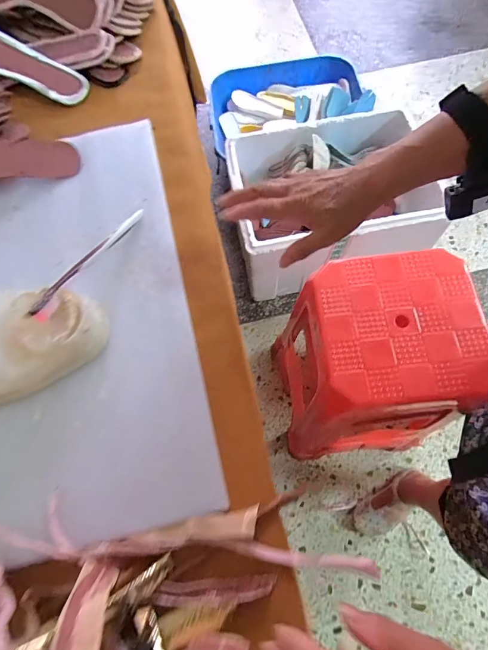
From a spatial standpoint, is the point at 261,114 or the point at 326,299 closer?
the point at 326,299

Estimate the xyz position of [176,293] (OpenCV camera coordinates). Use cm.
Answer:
(-7.6, -3.3, 38.5)

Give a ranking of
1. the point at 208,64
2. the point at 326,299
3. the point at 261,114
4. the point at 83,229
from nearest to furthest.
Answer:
the point at 83,229 < the point at 326,299 < the point at 261,114 < the point at 208,64

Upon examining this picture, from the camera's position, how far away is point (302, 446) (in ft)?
2.950

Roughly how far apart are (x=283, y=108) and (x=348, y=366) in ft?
3.655

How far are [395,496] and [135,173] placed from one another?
928 millimetres

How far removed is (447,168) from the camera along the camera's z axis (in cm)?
32.0

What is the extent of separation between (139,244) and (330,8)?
1.635 metres

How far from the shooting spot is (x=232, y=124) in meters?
1.289

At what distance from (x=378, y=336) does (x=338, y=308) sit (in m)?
0.082

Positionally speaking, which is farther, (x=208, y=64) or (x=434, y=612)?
(x=208, y=64)

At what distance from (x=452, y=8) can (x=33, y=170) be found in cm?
175.4

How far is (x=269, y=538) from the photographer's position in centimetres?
28.3

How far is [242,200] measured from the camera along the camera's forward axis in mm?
371

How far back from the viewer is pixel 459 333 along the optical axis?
552 millimetres

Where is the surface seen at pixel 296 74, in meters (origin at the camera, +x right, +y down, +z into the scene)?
(0.190, -0.874, 1.266)

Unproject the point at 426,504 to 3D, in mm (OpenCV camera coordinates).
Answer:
(442, 437, 761)

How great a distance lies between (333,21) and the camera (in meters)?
1.433

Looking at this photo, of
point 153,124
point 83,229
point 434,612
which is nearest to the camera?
point 83,229

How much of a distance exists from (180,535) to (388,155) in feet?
1.298

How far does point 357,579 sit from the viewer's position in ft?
2.705

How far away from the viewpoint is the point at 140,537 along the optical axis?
280mm

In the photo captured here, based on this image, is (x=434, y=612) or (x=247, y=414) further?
(x=434, y=612)
